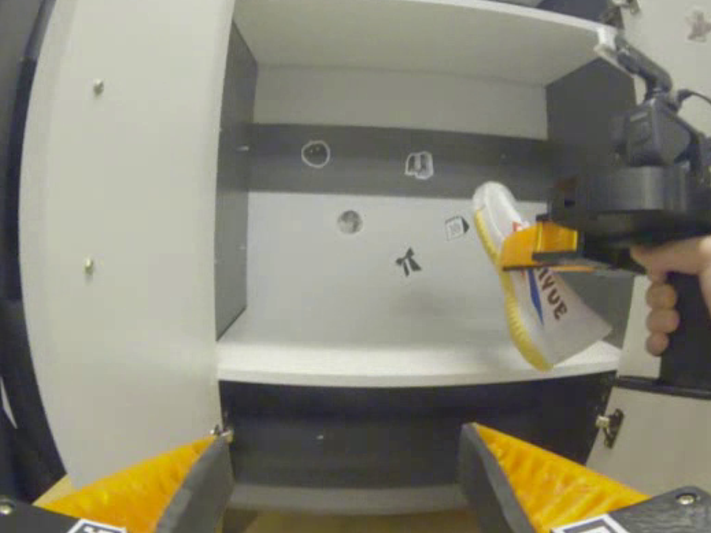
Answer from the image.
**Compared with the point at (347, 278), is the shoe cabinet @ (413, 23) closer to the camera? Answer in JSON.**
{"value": true}

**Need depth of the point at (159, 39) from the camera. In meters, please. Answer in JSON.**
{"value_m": 0.243}

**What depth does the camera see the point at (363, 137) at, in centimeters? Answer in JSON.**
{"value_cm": 66.5}

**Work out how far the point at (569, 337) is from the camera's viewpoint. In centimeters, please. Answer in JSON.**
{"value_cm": 36.5}

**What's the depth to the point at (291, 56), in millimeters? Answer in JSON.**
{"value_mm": 601}

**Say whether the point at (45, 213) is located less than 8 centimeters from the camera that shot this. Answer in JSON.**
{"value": false}

